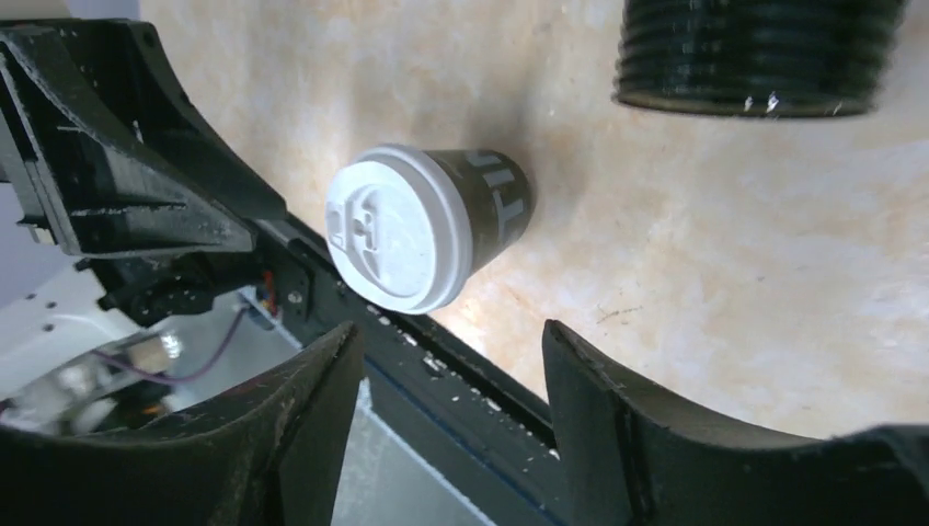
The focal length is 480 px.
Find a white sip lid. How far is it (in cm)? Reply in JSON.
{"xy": [398, 229], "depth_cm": 23.1}
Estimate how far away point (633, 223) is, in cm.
26.7
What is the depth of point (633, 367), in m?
0.294
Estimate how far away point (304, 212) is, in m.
0.463
